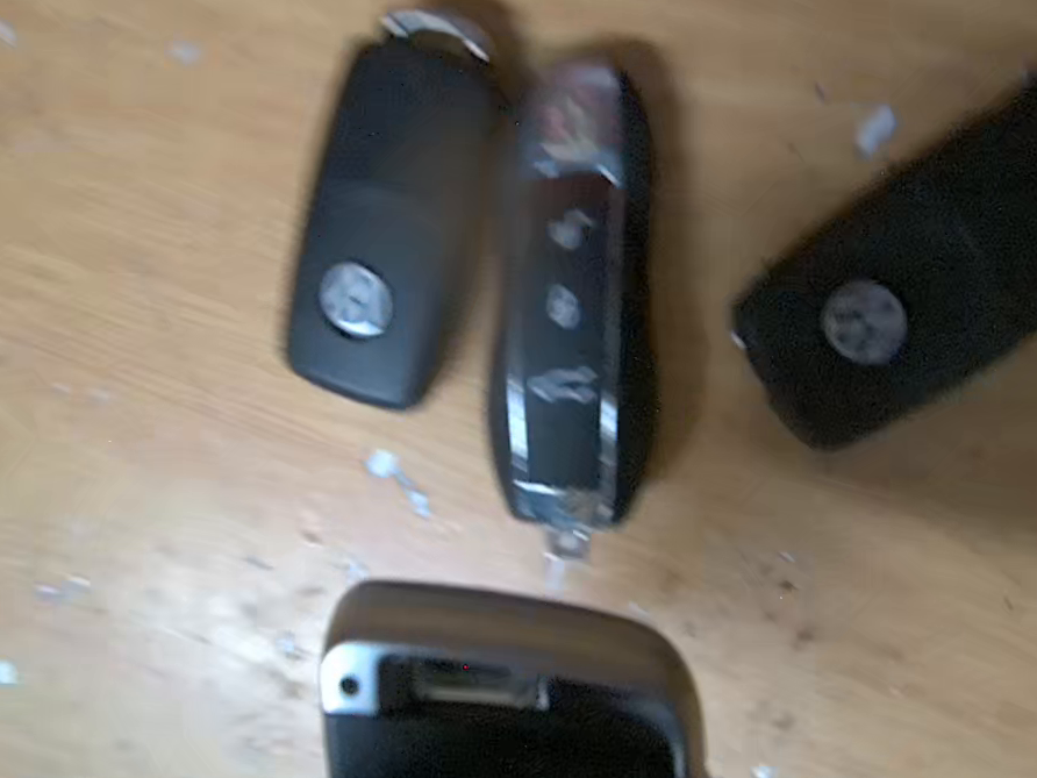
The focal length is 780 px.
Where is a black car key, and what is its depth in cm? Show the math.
Pixel: (383, 265)
Edge pixels: (315, 187), (476, 225)
Span in pixels = √((476 - 315)² + (225 - 187)²) = 165 px
True span ≈ 3.1 cm
Distance from the camera = focal length × true span / span in pixels = 780 × 3.1 / 165 = 14.7 cm
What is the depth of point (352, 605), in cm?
8.0
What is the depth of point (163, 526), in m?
0.18
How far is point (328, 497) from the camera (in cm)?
17.2
